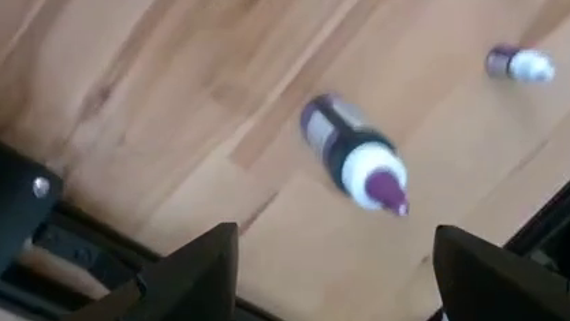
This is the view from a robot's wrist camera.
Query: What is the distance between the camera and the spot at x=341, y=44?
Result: approximately 265 mm
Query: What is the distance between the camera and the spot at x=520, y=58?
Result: approximately 258 mm
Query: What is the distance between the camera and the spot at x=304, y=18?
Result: approximately 256 mm
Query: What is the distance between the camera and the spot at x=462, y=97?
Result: approximately 292 mm
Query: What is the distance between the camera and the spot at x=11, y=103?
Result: approximately 246 mm
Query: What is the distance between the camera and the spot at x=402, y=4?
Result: approximately 263 mm
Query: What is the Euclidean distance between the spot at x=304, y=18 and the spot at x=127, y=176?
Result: approximately 142 mm
